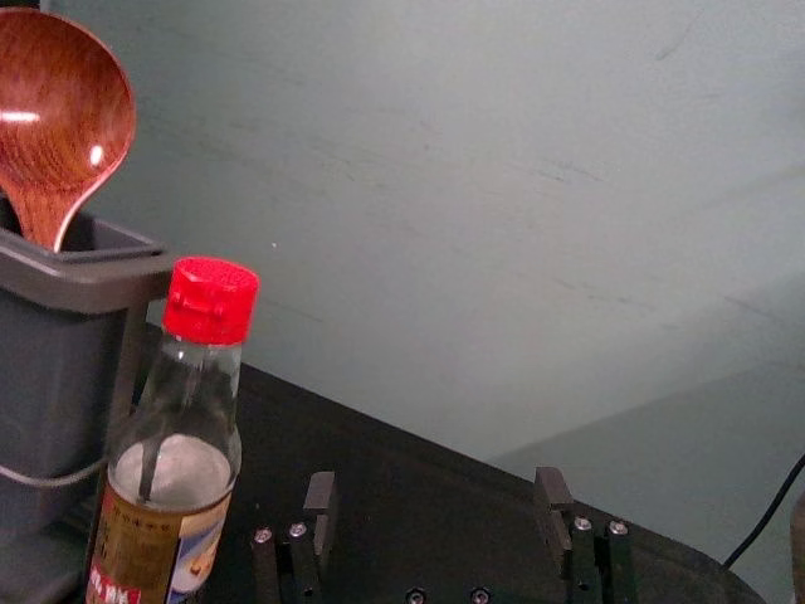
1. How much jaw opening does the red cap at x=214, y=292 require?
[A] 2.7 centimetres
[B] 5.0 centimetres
A
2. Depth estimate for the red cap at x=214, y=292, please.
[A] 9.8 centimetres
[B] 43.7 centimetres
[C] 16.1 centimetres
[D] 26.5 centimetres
C
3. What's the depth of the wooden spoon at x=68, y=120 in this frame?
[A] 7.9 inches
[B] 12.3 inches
A
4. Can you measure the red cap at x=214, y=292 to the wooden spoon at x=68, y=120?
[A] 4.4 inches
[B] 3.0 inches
A
